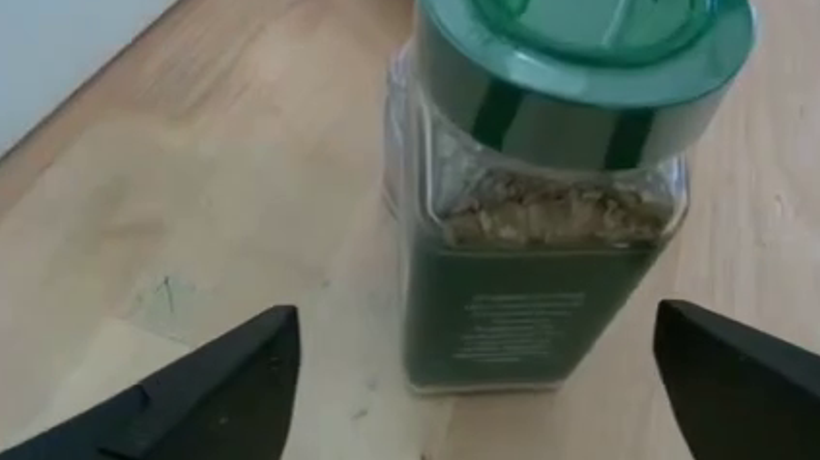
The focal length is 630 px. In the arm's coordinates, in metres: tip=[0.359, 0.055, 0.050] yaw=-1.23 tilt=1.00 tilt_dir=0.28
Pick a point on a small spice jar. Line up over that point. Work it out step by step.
Small spice jar: at (585, 41)
Going straight down, the gripper lands at: (472, 322)
Offset right in the image ≈ 0.007 m
Offset up in the image ≈ 0.011 m
Image right, in the arm's axes = (cos(yaw), sin(yaw)) = (cos(-1.23), sin(-1.23)) = (0.334, -0.942)
Image up, in the arm's axes = (-sin(yaw), cos(yaw)) = (0.942, 0.334)
Move = offset right × image right + offset up × image up = 0.007 × (0.334, -0.942) + 0.011 × (0.942, 0.334) = (0.013, -0.003) m
Goal = tip + move = (0.359, 0.055) + (0.013, -0.003) = (0.372, 0.052) m
Distance to move = √(0.013² + (-0.003)²) = 0.013 m
Already lined up (within 0.02 m)? 0.013 < 0.02, so yes
